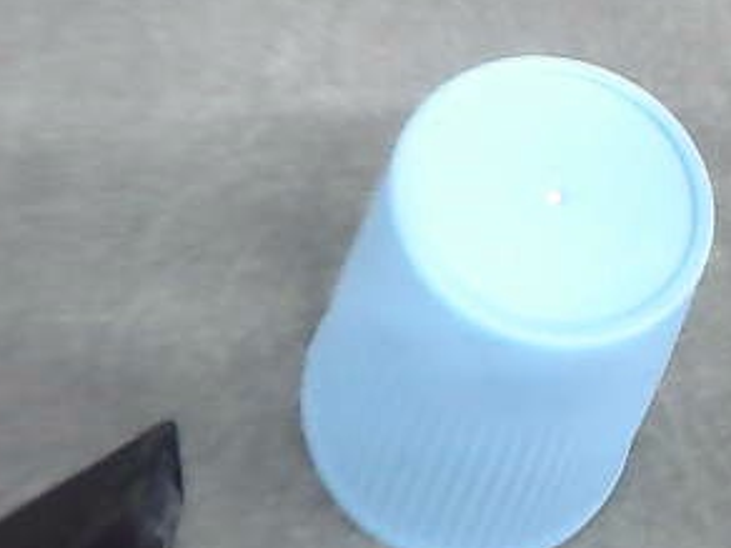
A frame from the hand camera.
### Is the upturned cup at (509, 311) or pixel (236, 436) the nearer one?
upturned cup at (509, 311)

### If you stretched a string from pixel (236, 436) straight to the upturned cup at (509, 311), how long would it be? I need it in centimetres.
12.2

### Am I right that pixel (6, 404) is closer to the camera than pixel (584, 399), or not?
No

### Please tell me the depth of pixel (614, 186) as seen from the camera. I need it in centimetres.
19.6

### Determine the distance from pixel (479, 38) to pixel (614, 186). I need it in centimetres.
15.7

